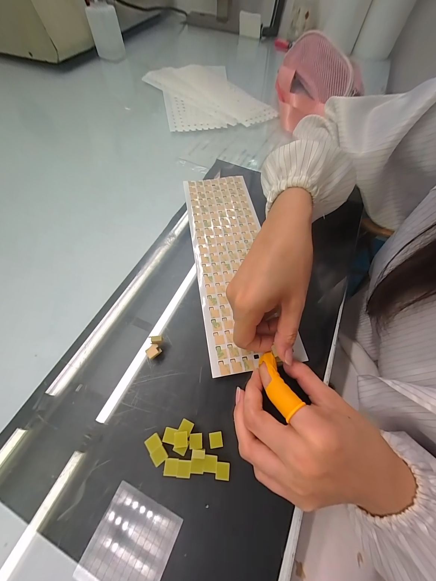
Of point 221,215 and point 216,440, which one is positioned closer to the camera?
point 216,440

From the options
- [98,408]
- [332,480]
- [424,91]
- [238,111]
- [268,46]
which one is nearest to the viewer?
[332,480]

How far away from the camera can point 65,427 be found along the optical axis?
0.791m

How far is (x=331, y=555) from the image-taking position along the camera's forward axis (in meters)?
0.183

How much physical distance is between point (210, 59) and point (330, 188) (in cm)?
75.7

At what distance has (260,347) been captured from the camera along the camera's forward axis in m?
0.201

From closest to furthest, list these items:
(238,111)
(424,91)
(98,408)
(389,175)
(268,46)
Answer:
(424,91) < (389,175) < (238,111) < (268,46) < (98,408)

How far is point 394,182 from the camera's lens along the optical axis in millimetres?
255

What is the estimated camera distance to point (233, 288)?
0.612 ft

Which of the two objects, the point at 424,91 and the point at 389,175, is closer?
the point at 424,91

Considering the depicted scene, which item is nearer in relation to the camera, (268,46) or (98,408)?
(268,46)

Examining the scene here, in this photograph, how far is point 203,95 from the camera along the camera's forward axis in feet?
1.493

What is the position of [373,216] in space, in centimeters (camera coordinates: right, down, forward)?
(20.1, -9.6, 28.2)

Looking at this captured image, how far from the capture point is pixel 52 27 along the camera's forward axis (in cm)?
44.7

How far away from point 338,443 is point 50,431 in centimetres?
98.8

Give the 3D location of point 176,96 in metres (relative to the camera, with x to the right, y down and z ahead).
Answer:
(-0.086, -0.408, 0.458)

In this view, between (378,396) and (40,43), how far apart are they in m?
0.879

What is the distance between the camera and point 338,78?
432 mm

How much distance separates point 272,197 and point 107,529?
8.199 feet

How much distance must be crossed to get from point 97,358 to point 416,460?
3.298ft

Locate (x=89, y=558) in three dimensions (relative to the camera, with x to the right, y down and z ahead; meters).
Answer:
(-0.906, 1.886, 1.540)

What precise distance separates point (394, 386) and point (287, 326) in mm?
126

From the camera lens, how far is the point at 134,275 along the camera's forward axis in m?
0.967
